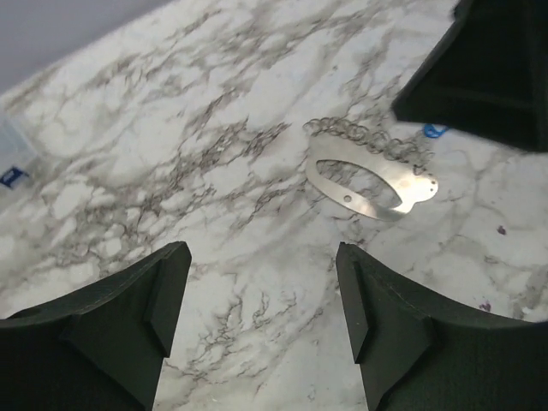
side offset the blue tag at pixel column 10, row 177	319 mm to the left.
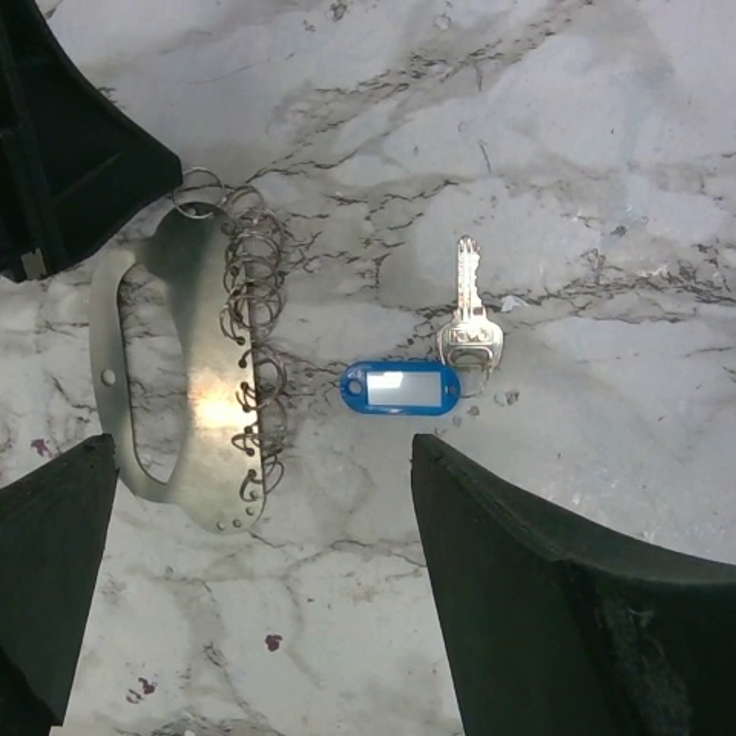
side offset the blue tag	44 mm to the right.
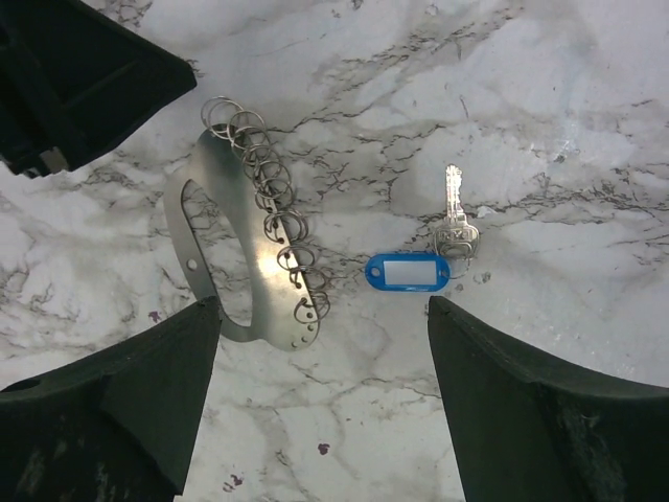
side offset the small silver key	72 mm to the right.
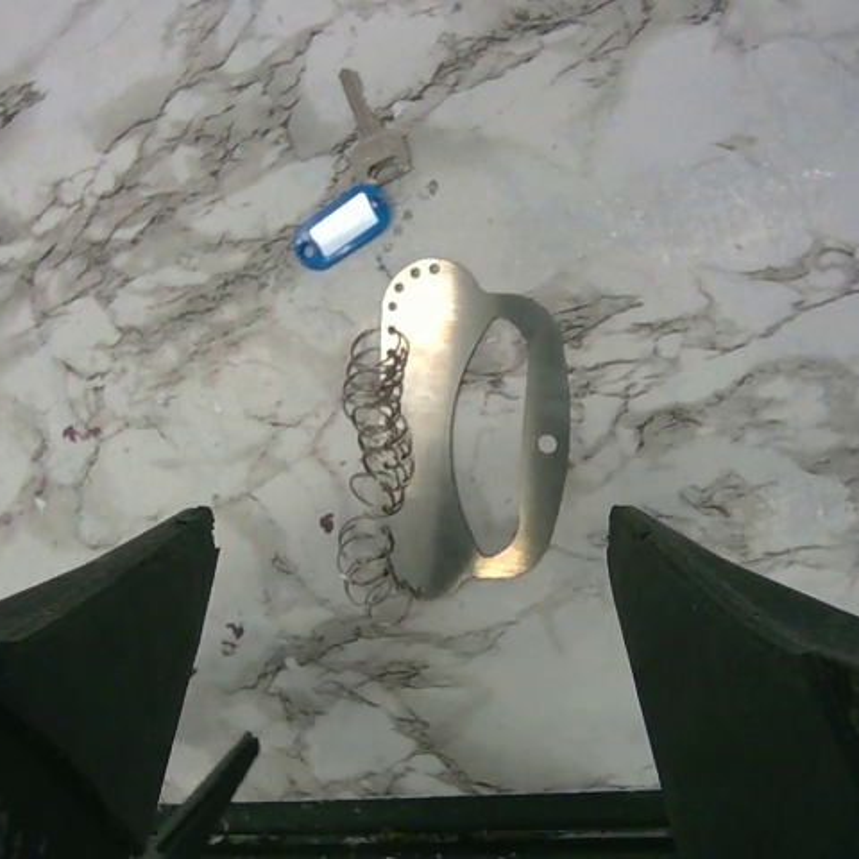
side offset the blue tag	28 mm to the left.
